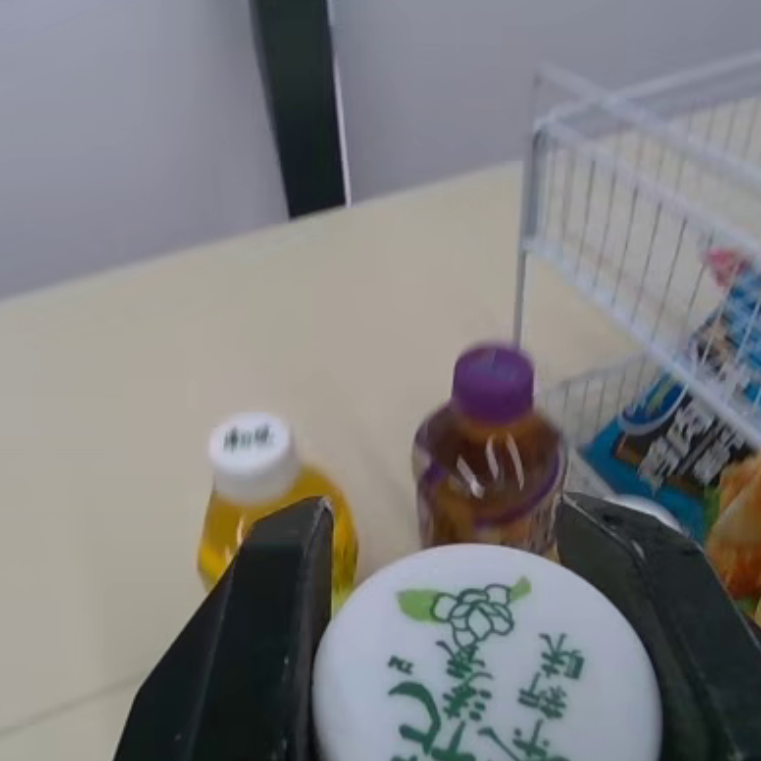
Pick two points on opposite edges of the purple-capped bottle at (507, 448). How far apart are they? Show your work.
Physical size ≈ 5.9 cm
Edges: (414, 441), (564, 453)
Apparent size = √((564 - 414)² + (453 - 441)²) = 150 px
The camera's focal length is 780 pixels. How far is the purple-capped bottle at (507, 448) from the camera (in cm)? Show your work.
Depth = focal length × physical size / apparent size = 780 × 5.9 / 150 = 30.7 cm
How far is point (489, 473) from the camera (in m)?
0.29
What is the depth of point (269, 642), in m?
0.07
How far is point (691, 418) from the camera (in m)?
0.35
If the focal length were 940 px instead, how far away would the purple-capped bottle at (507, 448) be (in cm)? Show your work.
Depth = focal length × physical size / apparent size = 940 × 5.9 / 150 = 37.0 cm
